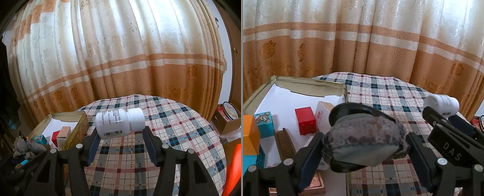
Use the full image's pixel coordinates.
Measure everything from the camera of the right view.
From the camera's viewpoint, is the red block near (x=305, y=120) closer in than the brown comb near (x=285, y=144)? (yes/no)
no
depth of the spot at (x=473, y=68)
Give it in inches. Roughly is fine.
about 21 inches
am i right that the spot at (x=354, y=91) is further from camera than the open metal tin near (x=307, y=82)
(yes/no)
yes
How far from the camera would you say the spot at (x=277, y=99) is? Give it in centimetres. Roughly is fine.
about 27 centimetres
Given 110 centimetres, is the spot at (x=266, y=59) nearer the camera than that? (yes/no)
yes
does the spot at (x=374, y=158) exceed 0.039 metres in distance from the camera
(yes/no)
yes
